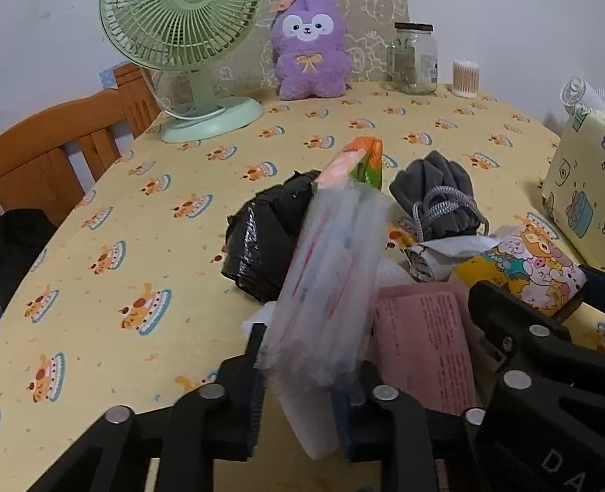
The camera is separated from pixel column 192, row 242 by 9 inches.
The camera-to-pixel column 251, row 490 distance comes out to 4 inches.
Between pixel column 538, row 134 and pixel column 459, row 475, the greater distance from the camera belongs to pixel column 538, row 134.
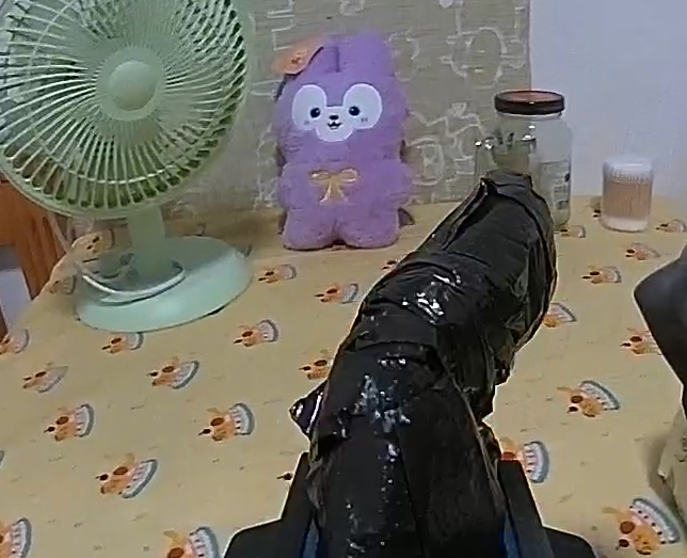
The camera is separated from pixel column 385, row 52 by 26 inches.
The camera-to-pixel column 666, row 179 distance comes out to 30 inches.
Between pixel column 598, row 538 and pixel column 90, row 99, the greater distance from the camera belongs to pixel column 90, row 99.
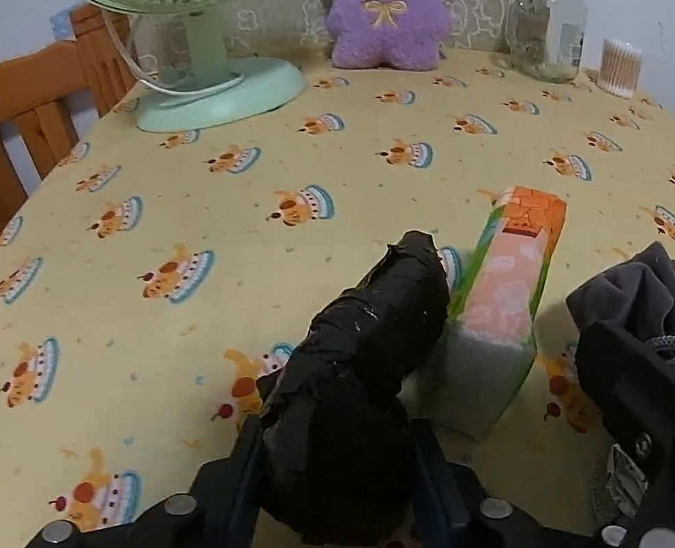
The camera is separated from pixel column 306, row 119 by 13 inches.
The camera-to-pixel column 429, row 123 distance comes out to 12 inches.
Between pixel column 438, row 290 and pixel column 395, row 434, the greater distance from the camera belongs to pixel column 438, row 290.
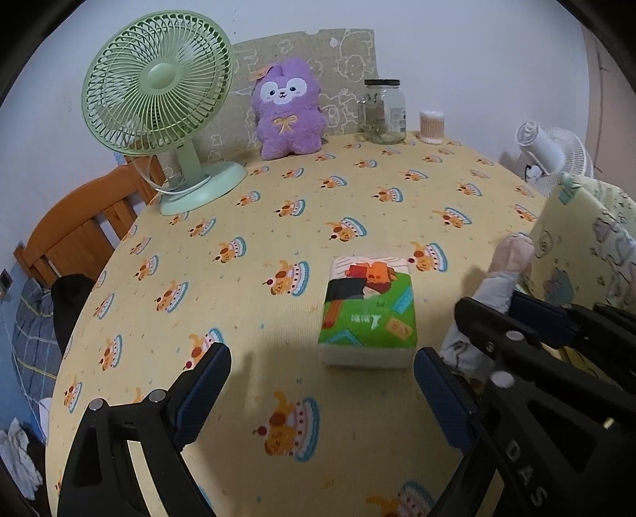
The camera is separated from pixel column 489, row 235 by 8 inches.
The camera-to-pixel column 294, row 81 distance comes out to 14 inches.
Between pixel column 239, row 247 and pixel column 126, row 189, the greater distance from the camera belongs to pixel column 126, row 189.
